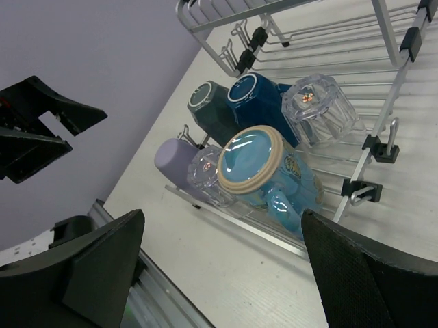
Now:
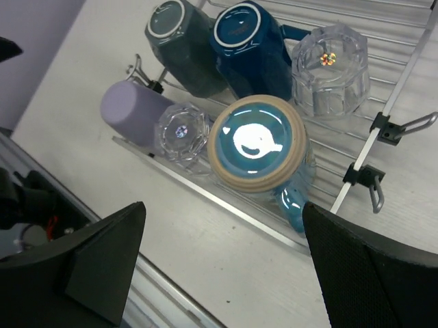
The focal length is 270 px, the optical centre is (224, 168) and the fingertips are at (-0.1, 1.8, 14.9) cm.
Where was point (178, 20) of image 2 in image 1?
[207, 93]
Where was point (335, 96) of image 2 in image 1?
[318, 122]
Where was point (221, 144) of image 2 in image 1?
[226, 164]
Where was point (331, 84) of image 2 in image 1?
[310, 112]
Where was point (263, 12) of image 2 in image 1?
[259, 76]
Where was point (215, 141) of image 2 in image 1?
[221, 162]
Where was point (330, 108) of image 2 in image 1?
[319, 135]
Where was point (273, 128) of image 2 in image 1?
[259, 144]
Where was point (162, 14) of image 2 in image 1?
[198, 93]
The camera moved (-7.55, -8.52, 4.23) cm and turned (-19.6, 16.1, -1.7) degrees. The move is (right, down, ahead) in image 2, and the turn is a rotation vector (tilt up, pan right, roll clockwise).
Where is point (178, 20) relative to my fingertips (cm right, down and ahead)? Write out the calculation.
In image 1: (207, 93)
Lens distortion: small
Without the rotation = (207, 93) rotated by (19.6, -16.1, 1.7) degrees = (120, -34)
Parallax in x = 120 − 178 = -58 px
Pixels from centre = 120 − 224 = -104 px
Depth = (focal length × move right − pixels from centre × move ahead) / parallax = (270 × (-7.55) − (-104) × 4.23) / (-58) = (-2038.5 − (-439.92)) / (-58) = -1598.58 / (-58) = 27.6 cm
Right of the camera ≈ -4.7 cm
Down from the camera ≈ -15.3 cm
Offset = (right, down, depth) − fingertips = (-4.7, -15.3, 27.6) − (-0.1, 1.8, 14.9) = (-4.6, -17.1, 12.7) cm
Is that point where the fingertips would close? no
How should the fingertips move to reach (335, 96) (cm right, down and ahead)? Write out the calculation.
In image 1: (318, 122)
Lens distortion: small
Without the rotation = (318, 122) rotated by (19.6, -16.1, 1.7) degrees = (247, 24)
Parallax in x = 247 − 335 = -88 px
Pixels from centre = 247 − 224 = 23 px
Depth = (focal length × move right − pixels from centre × move ahead) / parallax = (270 × (-7.55) − 23 × 4.23) / (-88) = (-2038.5 − 97.29) / (-88) = -2135.79 / (-88) = 24.3 cm
Right of the camera = (x − centre x) × depth / focal length = (335 − 224) × 24.3 / 270 = 10.0 cm
Down from the camera = (y − centre y) × depth / focal length = (96 − 168) × 24.3 / 270 = -6.5 cm
Offset = (right, down, depth) − fingertips = (10.0, -6.5, 24.3) − (-0.1, 1.8, 14.9) = (10.1, -8.3, 9.4) cm
Is that point where the fingertips would close? no
